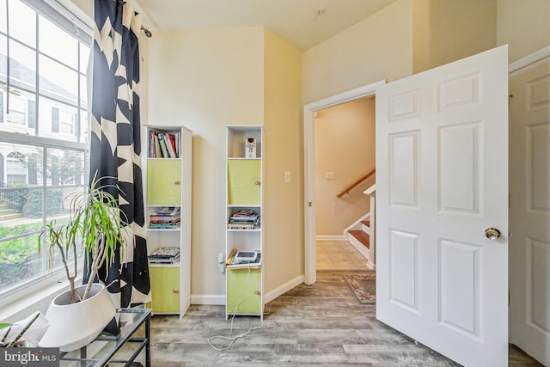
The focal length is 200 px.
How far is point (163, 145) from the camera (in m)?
1.734
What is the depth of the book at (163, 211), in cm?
180.8
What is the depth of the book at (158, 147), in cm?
172.6
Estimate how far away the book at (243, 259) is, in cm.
170.8
